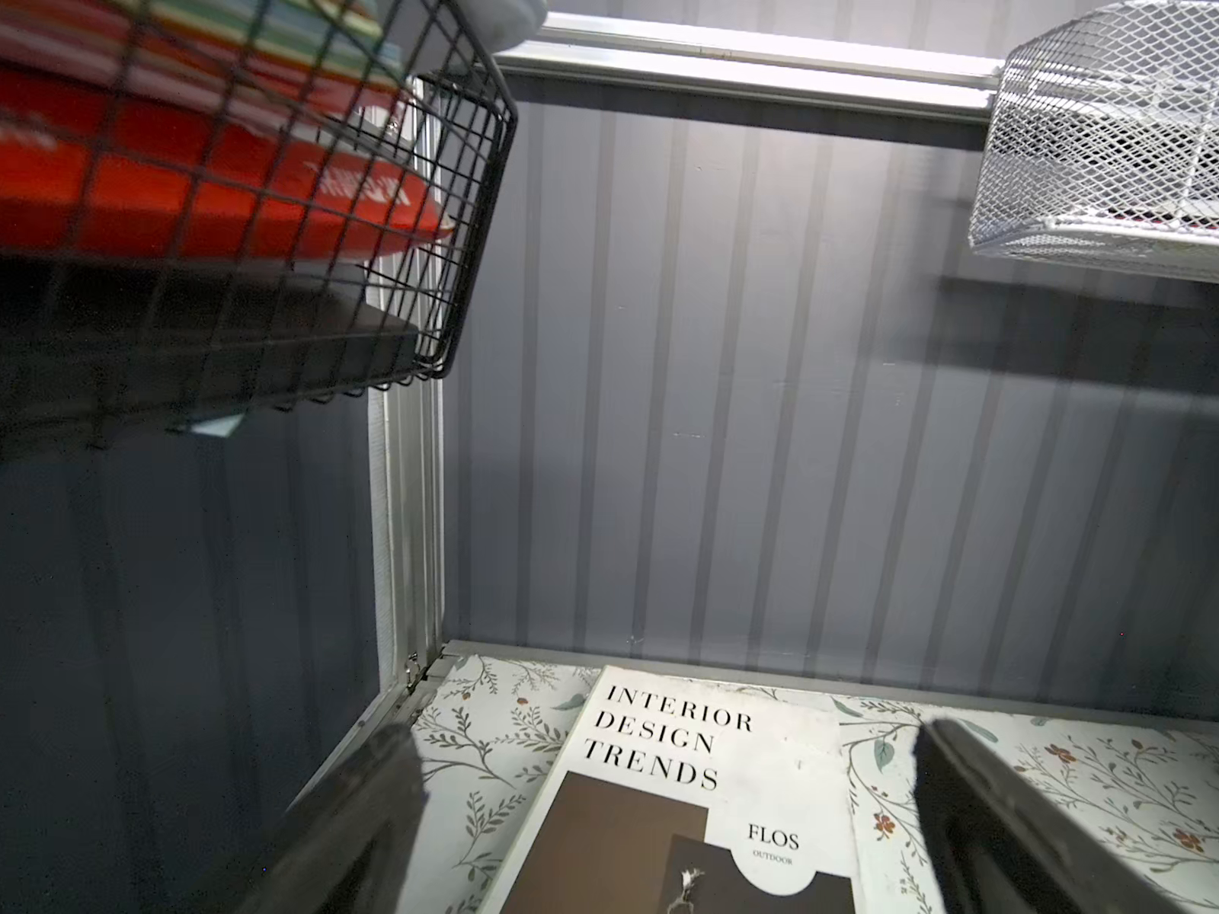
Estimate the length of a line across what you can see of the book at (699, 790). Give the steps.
Real size ≈ 17.4 cm
Endpoints: (540, 790), (848, 790)
Size in pixels = 848 − 540 = 308 px
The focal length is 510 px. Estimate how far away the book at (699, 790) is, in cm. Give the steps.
Distance from the camera = focal length × real size ÷ size in pixels = 510 × 17.4 ÷ 308 = 28.8 cm
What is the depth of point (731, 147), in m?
0.394
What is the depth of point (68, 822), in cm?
21.6
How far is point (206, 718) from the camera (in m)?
0.280
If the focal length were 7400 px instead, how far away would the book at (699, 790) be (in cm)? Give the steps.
Distance from the camera = focal length × real size ÷ size in pixels = 7400 × 17.4 ÷ 308 = 418.1 cm
